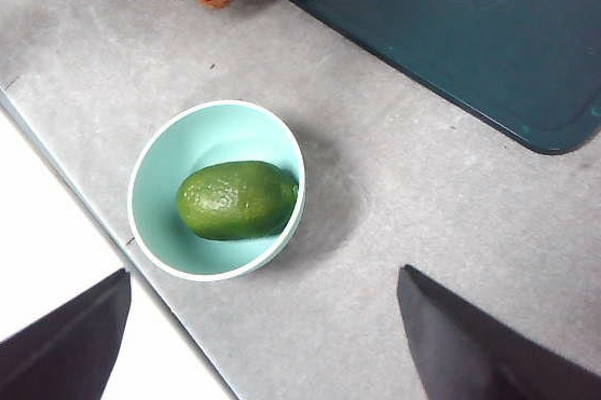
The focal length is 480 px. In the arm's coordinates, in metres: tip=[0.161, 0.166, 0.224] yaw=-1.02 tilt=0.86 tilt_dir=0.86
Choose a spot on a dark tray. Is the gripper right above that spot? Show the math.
Dark tray: pixel (473, 27)
Spot straight below the gripper: (372, 350)
Error right in the image ~ 0.091 m
Error up in the image ~ 0.214 m
Image right, in the arm's axes = (cos(yaw), sin(yaw)) = (cos(-1.02), sin(-1.02)) = (0.523, -0.852)
Image up, in the arm's axes = (-sin(yaw), cos(yaw)) = (0.852, 0.523)
Move = error right * image right + error up * image up = 0.091 * (0.523, -0.852) + 0.214 * (0.852, 0.523) = (0.230, 0.034) m
New position = tip + move = (0.161, 0.166) + (0.230, 0.034) = (0.391, 0.200) m
Length of the move = sqrt(0.230**2 + 0.034**2) = 0.232 m
Lined up (within 0.02 m)? 0.232 >= 0.02, so no
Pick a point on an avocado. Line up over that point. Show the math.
Avocado: pixel (236, 200)
Spot straight below the gripper: (372, 350)
Error right in the image ~ -0.069 m
Error up in the image ~ 0.085 m
Image right, in the arm's axes = (cos(yaw), sin(yaw)) = (cos(-1.02), sin(-1.02)) = (0.523, -0.852)
Image up, in the arm's axes = (-sin(yaw), cos(yaw)) = (0.852, 0.523)
Move = error right * image right + error up * image up = -0.069 * (0.523, -0.852) + 0.085 * (0.852, 0.523) = (0.036, 0.103) m
New position = tip + move = (0.161, 0.166) + (0.036, 0.103) = (0.197, 0.269) m
Length of the move = sqrt(0.036**2 + 0.103**2) = 0.109 m
Lined up before the move (within 0.02 m)? 0.109 >= 0.02, so no
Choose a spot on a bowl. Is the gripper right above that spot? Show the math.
Bowl: pixel (161, 168)
Spot straight below the gripper: (372, 350)
Error right in the image ~ -0.129 m
Error up in the image ~ 0.117 m
Image right, in the arm's axes = (cos(yaw), sin(yaw)) = (cos(-1.02), sin(-1.02)) = (0.523, -0.852)
Image up, in the arm's axes = (-sin(yaw), cos(yaw)) = (0.852, 0.523)
Move = error right * image right + error up * image up = -0.129 * (0.523, -0.852) + 0.117 * (0.852, 0.523) = (0.032, 0.171) m
New position = tip + move = (0.161, 0.166) + (0.032, 0.171) = (0.193, 0.337) m
Length of the move = sqrt(0.032**2 + 0.171**2) = 0.174 m
Lined up (within 0.02 m)? 0.174 >= 0.02, so no
